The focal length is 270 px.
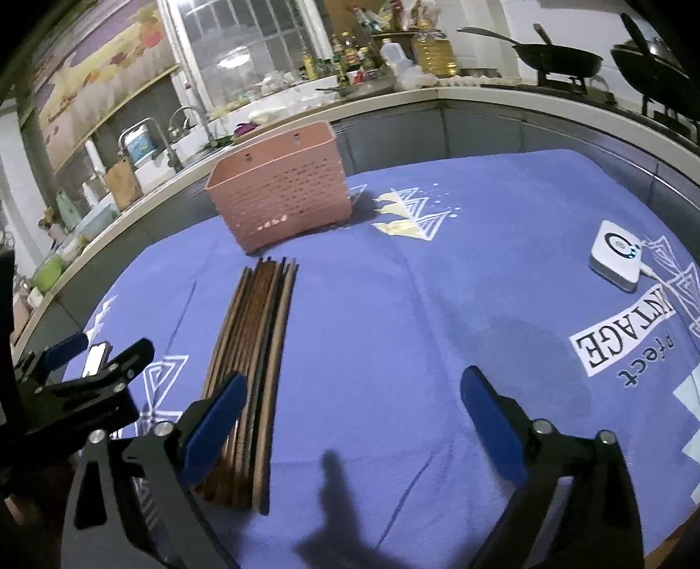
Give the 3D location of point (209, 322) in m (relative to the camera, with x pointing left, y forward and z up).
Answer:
(0.153, 0.258, -0.025)

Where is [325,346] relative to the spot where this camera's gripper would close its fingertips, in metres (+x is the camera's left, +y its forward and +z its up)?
(0.022, 0.075, 0.000)

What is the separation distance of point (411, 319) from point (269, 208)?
0.211 m

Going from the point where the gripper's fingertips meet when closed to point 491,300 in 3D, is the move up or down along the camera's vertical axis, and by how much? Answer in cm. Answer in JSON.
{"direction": "up", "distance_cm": 3.6}

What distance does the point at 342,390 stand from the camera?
0.576 ft

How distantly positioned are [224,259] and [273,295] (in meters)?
0.146

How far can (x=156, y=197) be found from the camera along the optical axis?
669 millimetres

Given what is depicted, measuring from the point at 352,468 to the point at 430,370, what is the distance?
3.17 inches

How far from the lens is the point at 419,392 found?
0.160m

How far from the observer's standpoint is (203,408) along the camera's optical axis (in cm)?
7.9

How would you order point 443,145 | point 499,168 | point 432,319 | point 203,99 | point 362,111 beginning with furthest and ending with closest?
point 203,99
point 443,145
point 362,111
point 499,168
point 432,319

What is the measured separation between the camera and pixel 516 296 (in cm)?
18.6

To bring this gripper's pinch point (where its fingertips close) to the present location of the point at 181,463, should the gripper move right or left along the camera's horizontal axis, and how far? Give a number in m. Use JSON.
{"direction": "left", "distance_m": 0.052}

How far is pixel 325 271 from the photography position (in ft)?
0.870

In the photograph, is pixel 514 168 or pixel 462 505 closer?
pixel 462 505

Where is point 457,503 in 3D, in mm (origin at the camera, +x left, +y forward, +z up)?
(-57, 106, -110)

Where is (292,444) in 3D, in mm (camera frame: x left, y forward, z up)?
(39, 156, -96)

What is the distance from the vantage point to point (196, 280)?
12.93 inches

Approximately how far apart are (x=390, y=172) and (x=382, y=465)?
16.63 inches

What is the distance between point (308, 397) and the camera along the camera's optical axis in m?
0.178

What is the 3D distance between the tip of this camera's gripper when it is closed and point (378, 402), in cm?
4.8

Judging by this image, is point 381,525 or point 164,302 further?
point 164,302

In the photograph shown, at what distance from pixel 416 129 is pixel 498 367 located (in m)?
0.906

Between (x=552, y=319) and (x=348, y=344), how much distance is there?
161mm

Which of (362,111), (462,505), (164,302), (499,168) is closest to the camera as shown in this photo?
(462,505)

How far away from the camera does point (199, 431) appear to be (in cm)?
6.9
